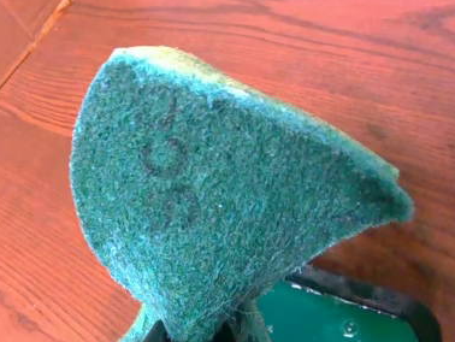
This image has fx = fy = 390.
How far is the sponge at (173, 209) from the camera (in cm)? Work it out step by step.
Actual span ≈ 5.7 cm
Edges: (93, 81), (238, 311)
Apparent span = √((238 - 93)² + (311 - 81)²) = 272 px
Distance from the camera = focal length × actual span / apparent span = 390 × 5.7 / 272 = 8.2 cm
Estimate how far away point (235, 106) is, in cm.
7.3
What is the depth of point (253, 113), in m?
0.073
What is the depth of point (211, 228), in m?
0.078
